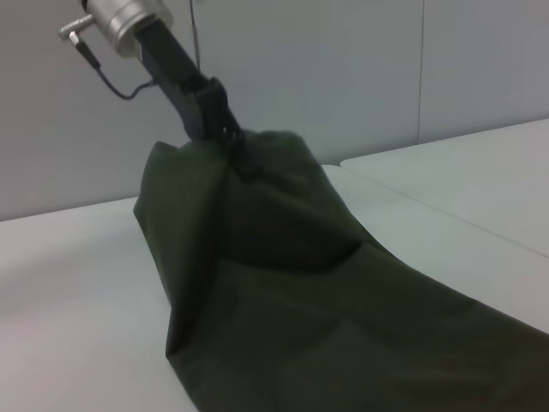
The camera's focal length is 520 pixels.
> Measure pixel (410, 257) to the shirt seen at (326, 310), straight line. Answer in millimeters.
140 mm.
> How far does the camera sit from the shirt seen at (326, 310)? Answer in millimeters.
418 mm.
> Camera distance of pixel (97, 391)? Answer in millimeters.
362 mm.
